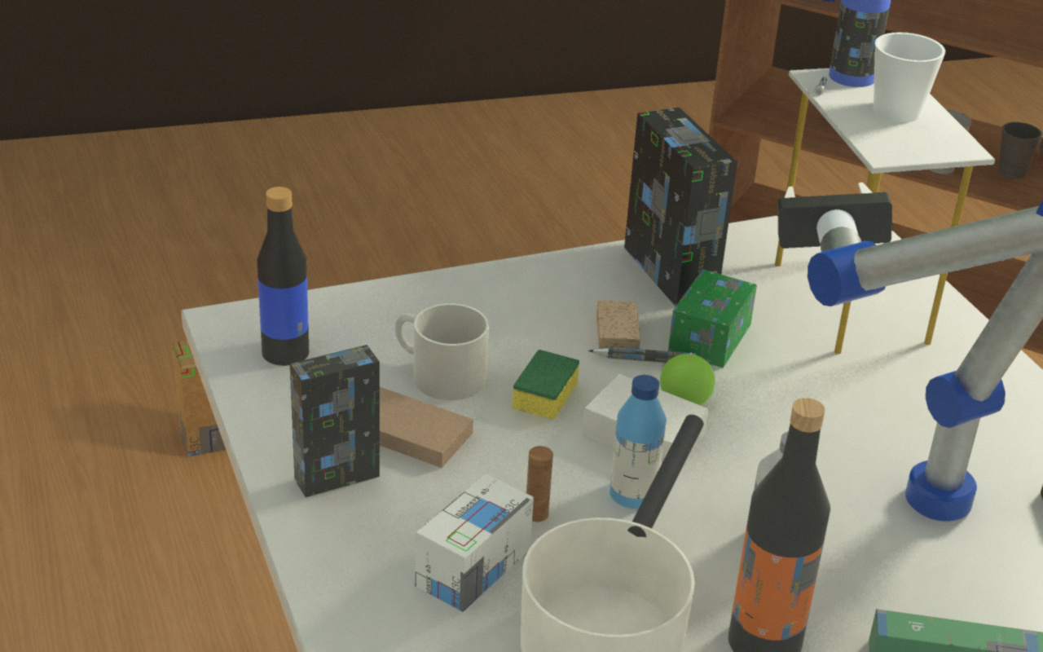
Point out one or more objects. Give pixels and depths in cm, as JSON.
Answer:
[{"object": "box", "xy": [336, 420], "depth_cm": 174.2}]

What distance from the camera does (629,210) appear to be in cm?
222.4

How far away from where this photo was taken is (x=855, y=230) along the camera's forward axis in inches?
68.76

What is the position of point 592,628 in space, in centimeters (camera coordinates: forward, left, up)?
(162.9, -7.3, -31.1)

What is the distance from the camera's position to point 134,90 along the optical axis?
170.26 inches

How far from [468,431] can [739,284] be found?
0.44m

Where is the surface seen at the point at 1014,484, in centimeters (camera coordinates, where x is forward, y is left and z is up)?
(186.3, -57.9, -18.6)

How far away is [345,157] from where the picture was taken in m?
4.31

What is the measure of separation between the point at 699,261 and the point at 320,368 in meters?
0.62

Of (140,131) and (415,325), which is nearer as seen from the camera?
(415,325)

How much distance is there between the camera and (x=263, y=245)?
1.92 meters

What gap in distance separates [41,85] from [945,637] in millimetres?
3301

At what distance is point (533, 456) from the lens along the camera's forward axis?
1723mm

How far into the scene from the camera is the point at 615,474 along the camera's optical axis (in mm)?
1785

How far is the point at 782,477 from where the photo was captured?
4.899 ft

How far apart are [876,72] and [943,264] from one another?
0.46 meters

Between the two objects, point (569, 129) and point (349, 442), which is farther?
point (569, 129)

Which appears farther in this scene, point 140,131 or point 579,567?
point 140,131
